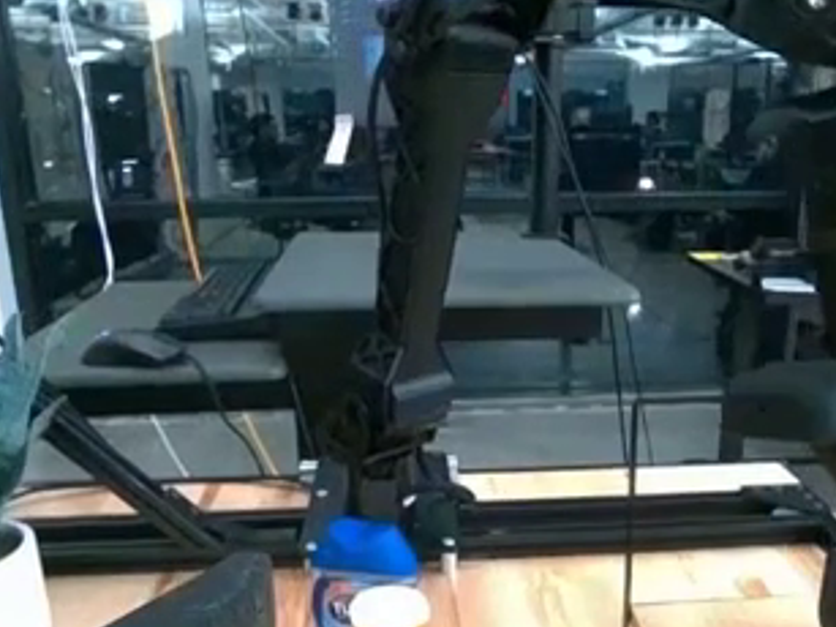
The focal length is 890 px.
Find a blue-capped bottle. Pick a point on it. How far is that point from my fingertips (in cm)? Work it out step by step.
Where the fingertips would meet: pixel (564, 585), depth ≈ 10.9 cm
Blue-capped bottle: pixel (366, 557), depth ≈ 56.7 cm
Ahead = object depth − fingertip depth = 56.7 − 10.9 = 45.8 cm
Right of the fingertips ≈ -8.2 cm
Down from the fingertips ≈ 6.0 cm
Total distance = √(ahead² + right² + down²) = √(45.8² + (-8.2)² + 6.0²) = 46.9 cm
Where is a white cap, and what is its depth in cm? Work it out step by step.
Position in the image: (390, 609)
Edge pixels: (349, 612), (428, 612)
Apparent span = 428 − 349 = 79 px
Actual span ≈ 4.6 cm
Depth = focal length × actual span / apparent span = 890 × 4.6 / 79 = 51.8 cm
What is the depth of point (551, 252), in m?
1.380
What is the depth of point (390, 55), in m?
0.544
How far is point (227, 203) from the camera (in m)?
3.548
